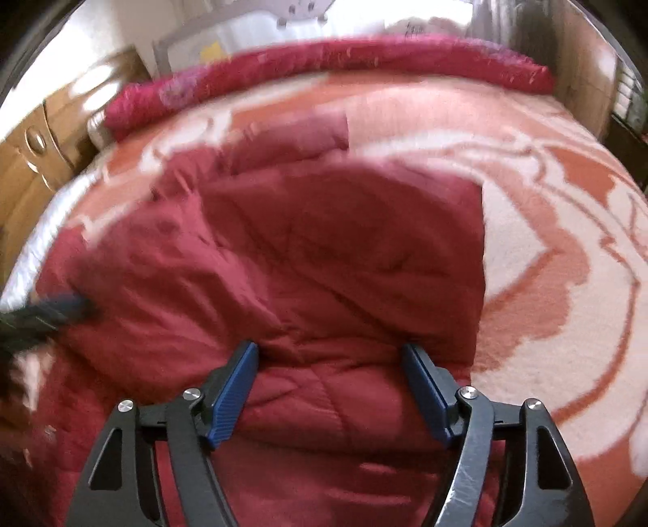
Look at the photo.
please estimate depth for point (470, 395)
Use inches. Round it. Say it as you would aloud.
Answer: Three inches.
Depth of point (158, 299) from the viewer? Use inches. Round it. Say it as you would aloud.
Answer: Five inches.
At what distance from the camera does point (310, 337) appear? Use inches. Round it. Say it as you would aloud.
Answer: Five inches.
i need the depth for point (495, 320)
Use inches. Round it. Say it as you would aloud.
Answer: Six inches.
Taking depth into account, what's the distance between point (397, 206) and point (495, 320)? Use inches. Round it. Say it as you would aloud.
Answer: Four inches.
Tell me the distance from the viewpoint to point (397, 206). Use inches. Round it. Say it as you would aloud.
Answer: Five inches.
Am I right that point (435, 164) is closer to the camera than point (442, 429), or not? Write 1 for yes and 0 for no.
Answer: 0
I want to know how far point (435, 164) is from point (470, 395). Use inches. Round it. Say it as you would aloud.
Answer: Ten inches.
